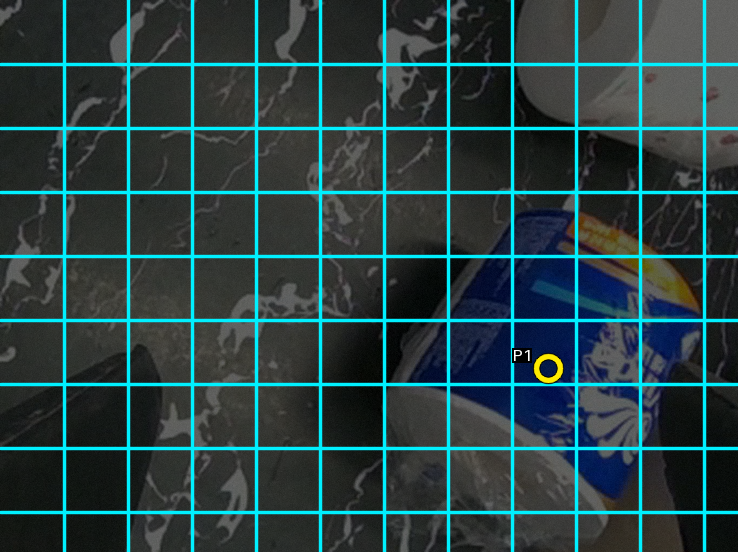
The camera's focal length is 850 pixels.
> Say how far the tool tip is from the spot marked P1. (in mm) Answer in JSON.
{"result_mm": 182}
